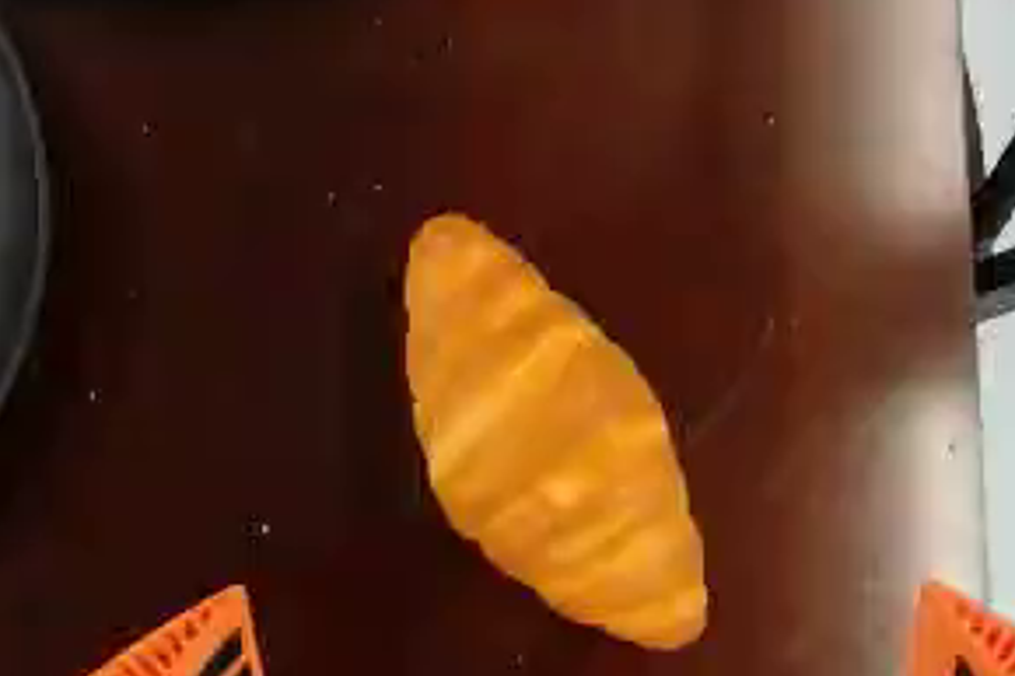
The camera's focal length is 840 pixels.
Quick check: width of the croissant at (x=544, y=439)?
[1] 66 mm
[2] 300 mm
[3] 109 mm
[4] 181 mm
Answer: 1
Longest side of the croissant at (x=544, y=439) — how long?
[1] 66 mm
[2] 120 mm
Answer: 2
